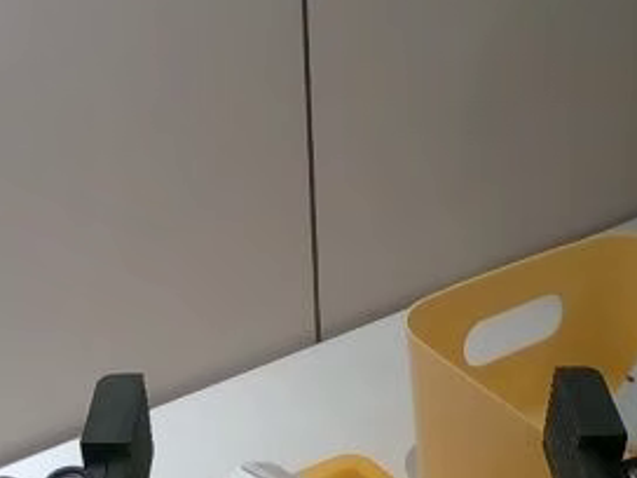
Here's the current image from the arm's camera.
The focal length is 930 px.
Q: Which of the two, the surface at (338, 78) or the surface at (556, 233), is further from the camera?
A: the surface at (556, 233)
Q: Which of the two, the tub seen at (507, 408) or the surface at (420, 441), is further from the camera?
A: the surface at (420, 441)
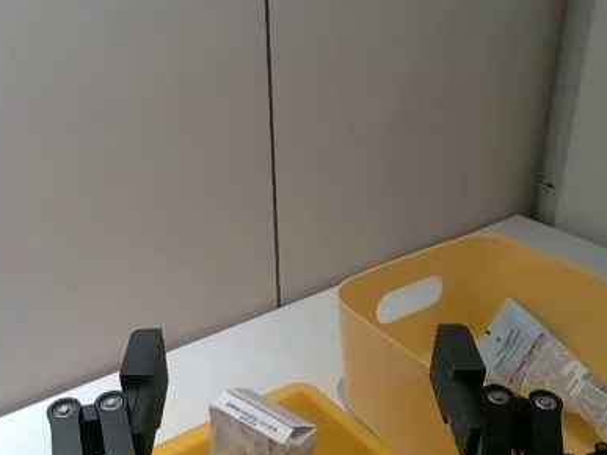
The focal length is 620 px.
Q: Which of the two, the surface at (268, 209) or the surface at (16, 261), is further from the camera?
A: the surface at (268, 209)
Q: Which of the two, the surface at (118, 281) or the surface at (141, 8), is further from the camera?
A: the surface at (118, 281)
